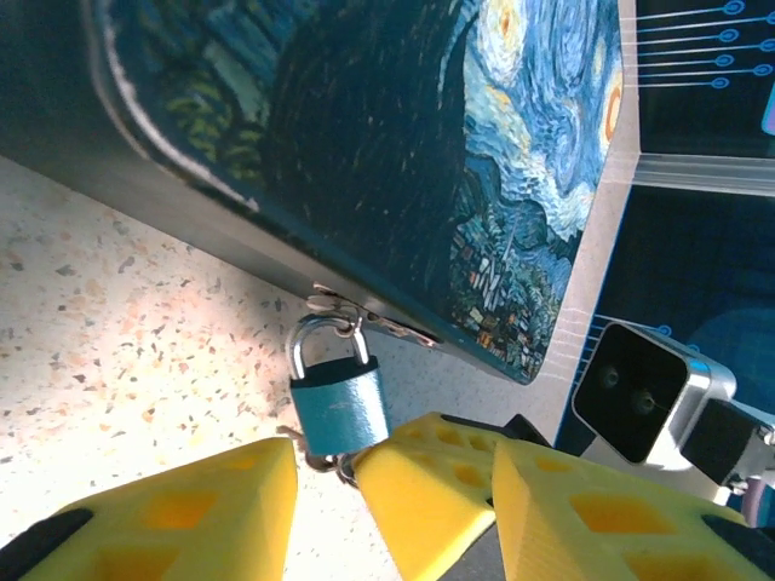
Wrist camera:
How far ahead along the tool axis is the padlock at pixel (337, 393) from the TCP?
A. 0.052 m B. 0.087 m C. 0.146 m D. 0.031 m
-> D
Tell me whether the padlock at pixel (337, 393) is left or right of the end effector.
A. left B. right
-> A
